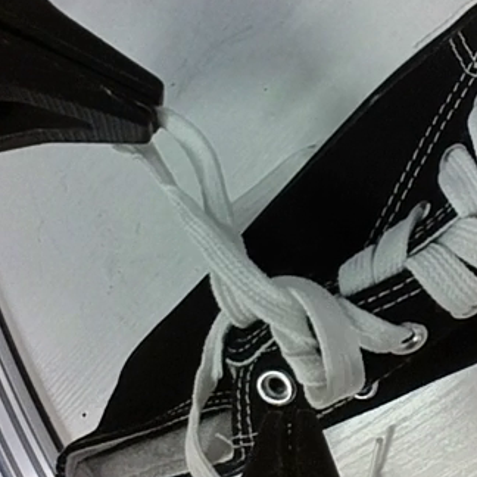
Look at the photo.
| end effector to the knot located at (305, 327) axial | 0.8 inches |
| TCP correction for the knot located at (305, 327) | right: 0.0 inches, then up: 0.4 inches |
